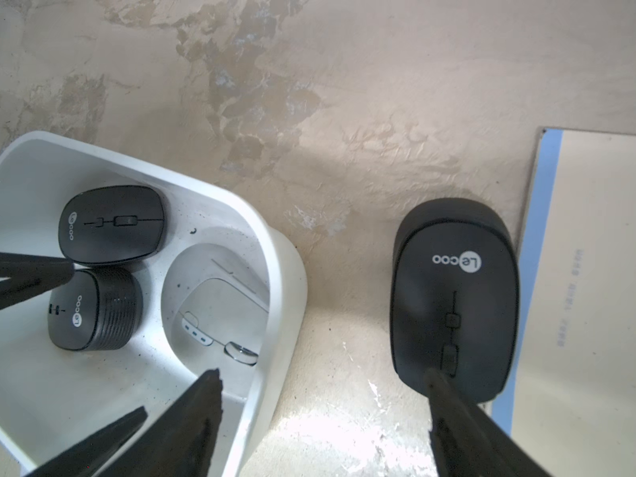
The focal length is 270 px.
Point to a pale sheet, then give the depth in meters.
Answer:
(627,289), 0.124 meters

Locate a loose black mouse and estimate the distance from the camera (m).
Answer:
[454, 301], 0.125 m

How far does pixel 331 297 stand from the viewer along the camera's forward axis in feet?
0.574

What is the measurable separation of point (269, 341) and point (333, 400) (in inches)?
3.15

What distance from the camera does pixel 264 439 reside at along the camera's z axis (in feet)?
0.584

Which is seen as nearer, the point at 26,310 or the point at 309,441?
the point at 309,441

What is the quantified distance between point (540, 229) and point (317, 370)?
0.148 m

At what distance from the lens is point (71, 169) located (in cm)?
22.7

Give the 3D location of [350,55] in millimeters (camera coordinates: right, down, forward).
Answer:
(24, -122, 190)

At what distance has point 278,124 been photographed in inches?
7.99

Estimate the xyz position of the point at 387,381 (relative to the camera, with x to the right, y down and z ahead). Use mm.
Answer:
(41, 79, 158)

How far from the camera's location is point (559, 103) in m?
0.146

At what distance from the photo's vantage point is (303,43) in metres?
0.204

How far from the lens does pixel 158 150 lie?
240 mm

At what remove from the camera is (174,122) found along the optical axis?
0.780ft

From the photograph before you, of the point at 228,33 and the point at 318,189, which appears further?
the point at 228,33

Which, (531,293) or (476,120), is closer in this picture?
(531,293)

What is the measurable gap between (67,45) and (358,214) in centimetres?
38.3

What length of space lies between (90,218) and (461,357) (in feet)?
0.884
